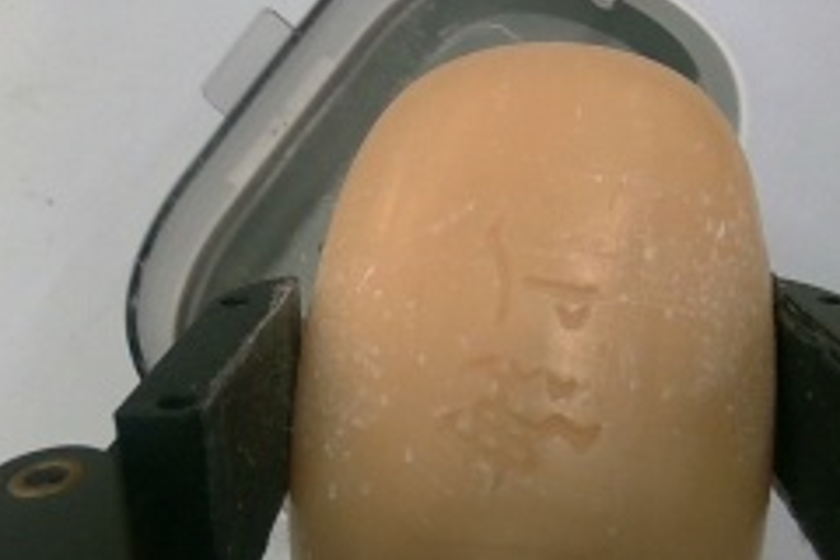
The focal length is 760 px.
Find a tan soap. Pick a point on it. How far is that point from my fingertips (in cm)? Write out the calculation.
Where the fingertips would meet: pixel (509, 317), depth ≈ 10.8 cm
Tan soap: pixel (533, 400), depth ≈ 8.1 cm
Forward = object depth - fingertip depth = 8.1 - 10.8 = -2.7 cm
Right of the fingertips ≈ 0.1 cm
Down from the fingertips ≈ 1.0 cm
Distance = sqrt(forward^2 + right^2 + down^2) = sqrt((-2.7)^2 + 0.1^2 + 1.0^2) = 2.9 cm
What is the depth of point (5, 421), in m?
0.196
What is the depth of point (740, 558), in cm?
8.8
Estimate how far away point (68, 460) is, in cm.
7.6
